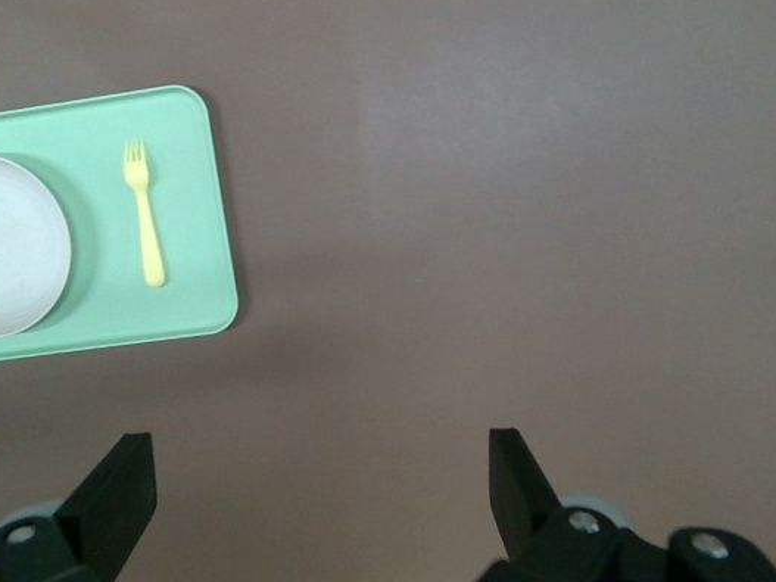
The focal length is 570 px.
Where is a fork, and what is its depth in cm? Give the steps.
Position in the image: (145, 215)
Opposite edges: (132, 142), (155, 286)
Size in pixels = sqrt((155 - 132)^2 + (286 - 142)^2) = 146 px
True size ≈ 15.6 cm
Depth = focal length * true size / size in pixels = 570 * 15.6 / 146 = 60.9 cm
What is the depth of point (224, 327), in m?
0.611
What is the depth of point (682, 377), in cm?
60.2
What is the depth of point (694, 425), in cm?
60.7
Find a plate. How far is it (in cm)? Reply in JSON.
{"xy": [11, 249], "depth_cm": 62.0}
